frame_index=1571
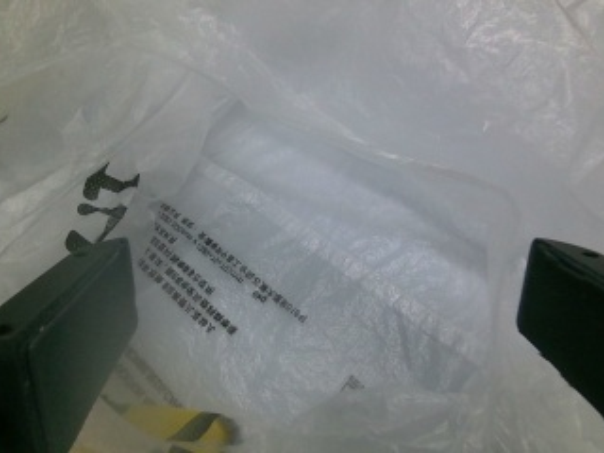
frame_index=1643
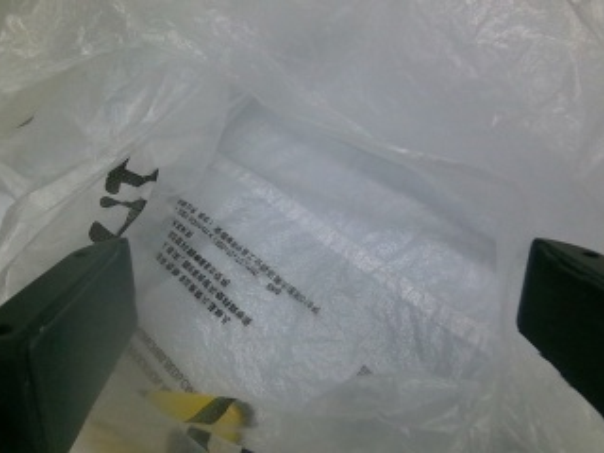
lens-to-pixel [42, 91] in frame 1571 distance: 235mm.
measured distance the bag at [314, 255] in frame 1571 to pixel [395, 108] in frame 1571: 86mm.
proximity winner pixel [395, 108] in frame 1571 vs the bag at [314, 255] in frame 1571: The bag at [314, 255] in frame 1571.
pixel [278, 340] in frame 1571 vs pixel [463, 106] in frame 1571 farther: Pixel [463, 106] in frame 1571.
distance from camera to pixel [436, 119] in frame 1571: 191mm.
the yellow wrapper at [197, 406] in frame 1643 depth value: 129mm.
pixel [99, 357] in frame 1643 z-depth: 76mm.
